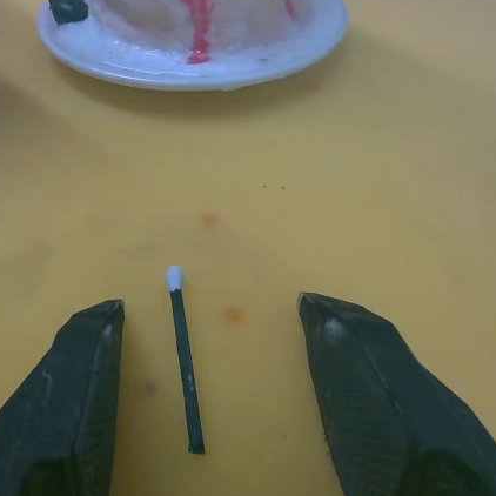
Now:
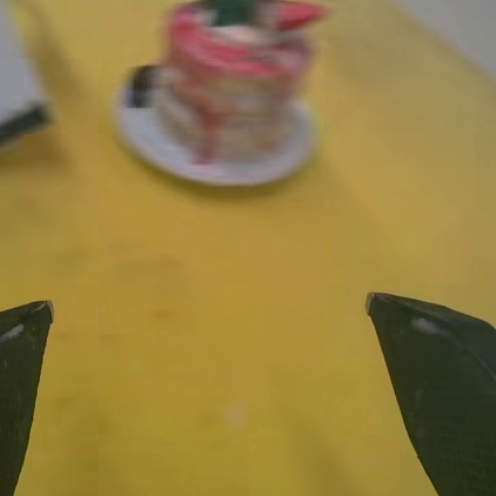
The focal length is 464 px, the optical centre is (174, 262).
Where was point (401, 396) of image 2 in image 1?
on the gripper
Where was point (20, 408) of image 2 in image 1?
on the gripper
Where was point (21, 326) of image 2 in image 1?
on the gripper
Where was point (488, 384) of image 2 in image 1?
on the gripper
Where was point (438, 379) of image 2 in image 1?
on the gripper
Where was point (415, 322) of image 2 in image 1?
on the gripper
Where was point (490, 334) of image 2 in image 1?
on the gripper
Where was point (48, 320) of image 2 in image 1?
on the gripper
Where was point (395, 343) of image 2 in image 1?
on the gripper
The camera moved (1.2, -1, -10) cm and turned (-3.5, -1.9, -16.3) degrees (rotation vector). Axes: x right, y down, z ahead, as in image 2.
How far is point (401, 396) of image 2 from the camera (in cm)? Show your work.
Same point in image 1: it moves with the camera, so can't triangulate
Depth by eye: about 8.8 cm
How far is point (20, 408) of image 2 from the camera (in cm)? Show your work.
Same point in image 1: it moves with the camera, so can't triangulate
Depth by eye: about 8.1 cm
